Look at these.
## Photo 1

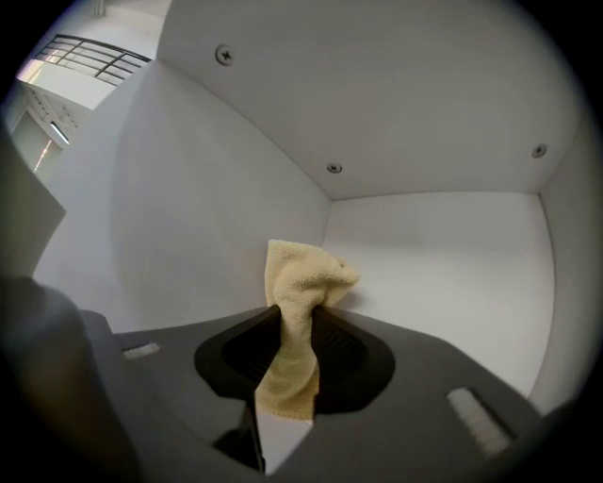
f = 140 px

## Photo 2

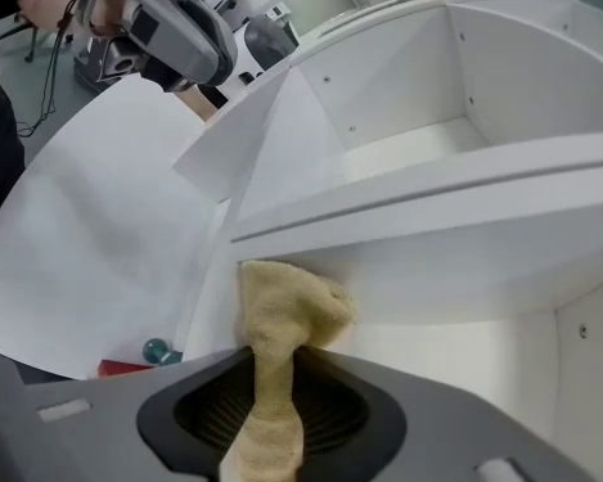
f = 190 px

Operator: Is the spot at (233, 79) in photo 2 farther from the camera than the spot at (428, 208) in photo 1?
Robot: Yes
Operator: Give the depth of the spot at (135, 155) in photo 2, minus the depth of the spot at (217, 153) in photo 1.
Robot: 380 mm
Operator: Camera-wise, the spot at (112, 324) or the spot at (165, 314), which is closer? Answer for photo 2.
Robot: The spot at (112, 324)
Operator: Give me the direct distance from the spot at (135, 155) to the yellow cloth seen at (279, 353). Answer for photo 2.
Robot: Approximately 712 mm
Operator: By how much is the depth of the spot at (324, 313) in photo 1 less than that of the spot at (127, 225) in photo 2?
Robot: 343 mm
